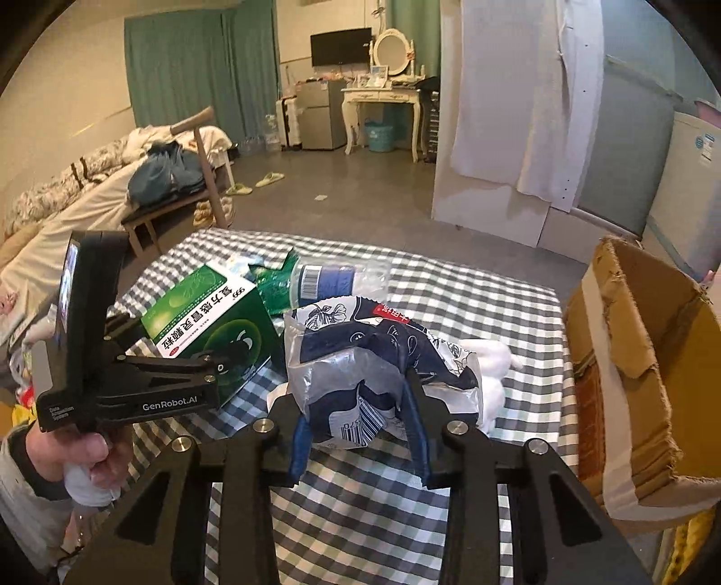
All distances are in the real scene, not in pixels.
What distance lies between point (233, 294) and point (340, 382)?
12.9 cm

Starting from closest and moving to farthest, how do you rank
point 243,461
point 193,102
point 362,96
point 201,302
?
point 243,461
point 201,302
point 362,96
point 193,102

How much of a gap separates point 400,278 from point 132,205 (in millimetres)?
1146

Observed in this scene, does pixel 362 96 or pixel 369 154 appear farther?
pixel 369 154

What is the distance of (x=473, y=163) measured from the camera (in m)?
1.104

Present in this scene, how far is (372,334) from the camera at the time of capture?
0.100m

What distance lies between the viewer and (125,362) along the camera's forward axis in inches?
5.00

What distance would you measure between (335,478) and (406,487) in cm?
5.0

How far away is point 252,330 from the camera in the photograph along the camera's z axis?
0.655 ft

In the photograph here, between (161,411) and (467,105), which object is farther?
(467,105)

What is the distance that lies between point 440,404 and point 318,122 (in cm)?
310.0

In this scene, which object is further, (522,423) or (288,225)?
(288,225)

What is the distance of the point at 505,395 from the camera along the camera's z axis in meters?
0.205

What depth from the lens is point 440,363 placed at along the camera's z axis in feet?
0.381

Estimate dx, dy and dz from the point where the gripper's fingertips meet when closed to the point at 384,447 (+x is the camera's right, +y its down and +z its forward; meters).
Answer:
(0.016, 0.071, 0.055)

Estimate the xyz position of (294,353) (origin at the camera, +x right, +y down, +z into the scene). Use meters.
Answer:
(-0.023, 0.018, 0.094)

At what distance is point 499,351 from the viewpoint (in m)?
0.184

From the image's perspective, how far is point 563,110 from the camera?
2.420ft

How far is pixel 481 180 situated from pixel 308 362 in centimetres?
137.9

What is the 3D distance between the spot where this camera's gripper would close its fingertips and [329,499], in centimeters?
10.7

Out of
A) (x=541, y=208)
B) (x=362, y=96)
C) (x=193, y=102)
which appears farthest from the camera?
(x=193, y=102)

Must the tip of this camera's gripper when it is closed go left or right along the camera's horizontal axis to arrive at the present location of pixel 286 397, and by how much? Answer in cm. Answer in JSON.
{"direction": "left", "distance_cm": 2.8}

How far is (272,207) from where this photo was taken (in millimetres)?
1684

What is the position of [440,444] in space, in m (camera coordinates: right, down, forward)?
(0.024, 0.042, 0.072)

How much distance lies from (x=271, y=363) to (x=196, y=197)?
100.1cm

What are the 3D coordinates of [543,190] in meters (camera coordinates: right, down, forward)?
(0.869, -0.533, 1.036)

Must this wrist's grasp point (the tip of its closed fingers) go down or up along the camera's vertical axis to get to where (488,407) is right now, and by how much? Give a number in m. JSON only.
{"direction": "down", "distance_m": 0.032}
